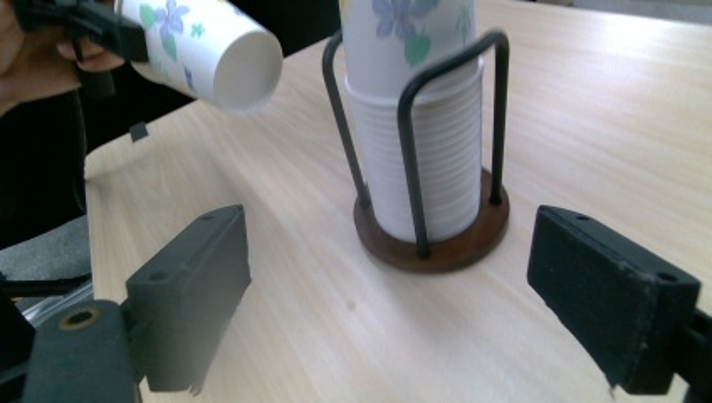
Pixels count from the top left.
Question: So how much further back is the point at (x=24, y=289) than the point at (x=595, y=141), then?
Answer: 784 millimeters

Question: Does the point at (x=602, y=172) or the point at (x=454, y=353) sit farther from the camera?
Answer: The point at (x=602, y=172)

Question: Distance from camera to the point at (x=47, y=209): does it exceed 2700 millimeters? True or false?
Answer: False

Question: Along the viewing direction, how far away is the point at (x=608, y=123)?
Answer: 292 millimeters

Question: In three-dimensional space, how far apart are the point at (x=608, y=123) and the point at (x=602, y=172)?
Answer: 62 millimeters

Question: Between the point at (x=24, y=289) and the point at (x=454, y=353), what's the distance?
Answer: 1357 millimeters

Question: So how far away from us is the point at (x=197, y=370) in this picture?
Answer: 69 millimeters

